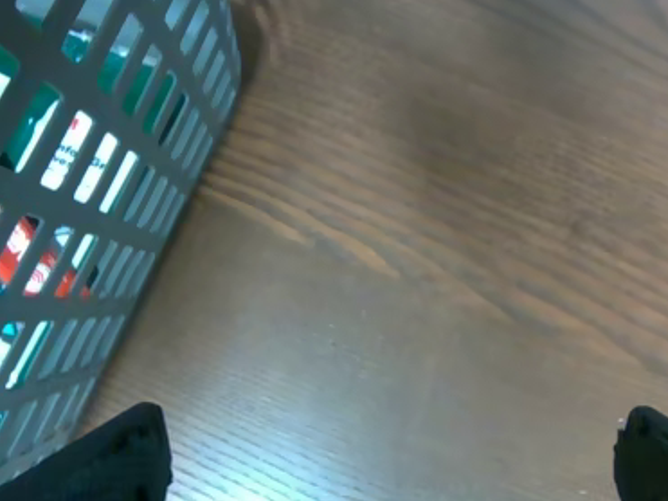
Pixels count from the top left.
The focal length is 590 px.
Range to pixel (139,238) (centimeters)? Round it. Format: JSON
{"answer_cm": 29}
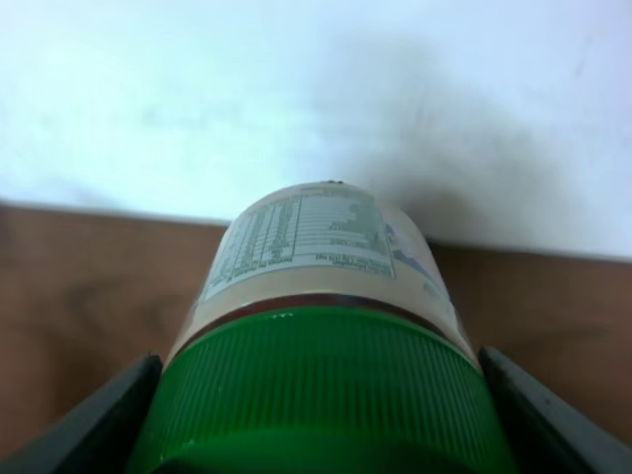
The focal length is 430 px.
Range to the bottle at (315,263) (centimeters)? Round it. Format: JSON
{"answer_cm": 8}
